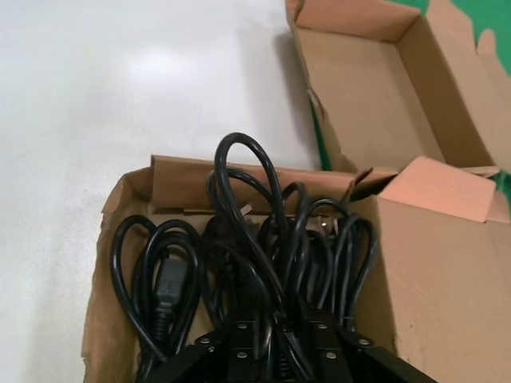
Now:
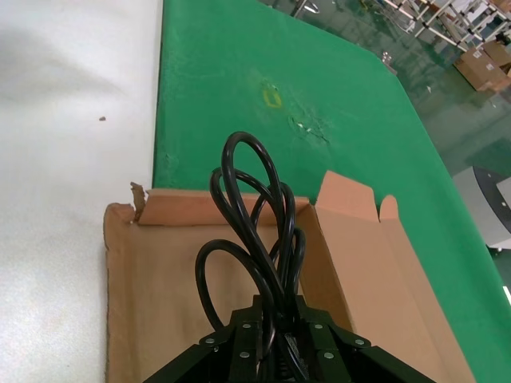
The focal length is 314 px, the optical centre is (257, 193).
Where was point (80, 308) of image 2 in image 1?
[268, 71]
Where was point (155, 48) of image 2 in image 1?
out of view
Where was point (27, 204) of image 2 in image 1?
[223, 12]
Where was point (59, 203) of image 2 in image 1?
[240, 14]
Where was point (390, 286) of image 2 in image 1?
[487, 95]
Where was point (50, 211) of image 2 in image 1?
[237, 17]
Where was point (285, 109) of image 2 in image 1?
out of view
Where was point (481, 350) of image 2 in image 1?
out of view
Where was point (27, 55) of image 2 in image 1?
out of view
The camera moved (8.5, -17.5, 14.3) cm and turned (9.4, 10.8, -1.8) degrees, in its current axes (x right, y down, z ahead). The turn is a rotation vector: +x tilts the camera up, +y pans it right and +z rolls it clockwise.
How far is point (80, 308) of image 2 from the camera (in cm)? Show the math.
Same point in image 1: (268, 71)
Lens distortion: small
Without the rotation = (268, 71) rotated by (-9.4, -10.8, 1.8) degrees = (212, 126)
Parallax in y = 126 - 308 = -182 px
Pixels from centre = 126 - 193 = -67 px
Depth = (focal length × move down - pixels from centre × move ahead) / parallax = (314 × (-17.5) - (-67) × 14.3) / (-182) = (-5495 - (-958.1)) / (-182) = -4536.9 / (-182) = 24.9 cm
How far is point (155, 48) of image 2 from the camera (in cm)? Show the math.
Same point in image 1: out of view, so can't triangulate
Depth ≈ 44.4 cm
